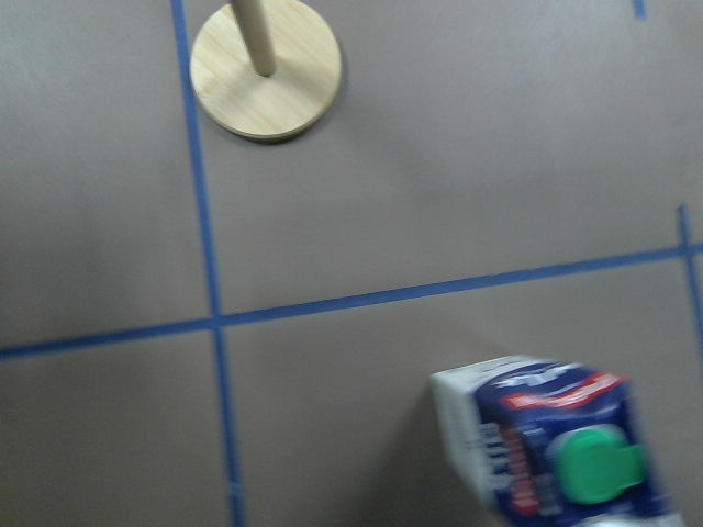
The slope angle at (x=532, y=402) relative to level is 75°.
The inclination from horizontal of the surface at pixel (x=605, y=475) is 4°.
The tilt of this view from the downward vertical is 6°.
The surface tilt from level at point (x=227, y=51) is 0°.
